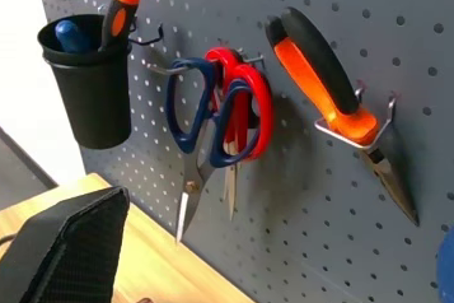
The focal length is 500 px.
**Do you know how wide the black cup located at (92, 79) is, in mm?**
67 millimetres wide.

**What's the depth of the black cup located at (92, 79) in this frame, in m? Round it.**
Roughly 0.45 metres from the viewpoint.

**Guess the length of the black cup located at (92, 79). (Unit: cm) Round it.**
Somewhere around 13 centimetres.

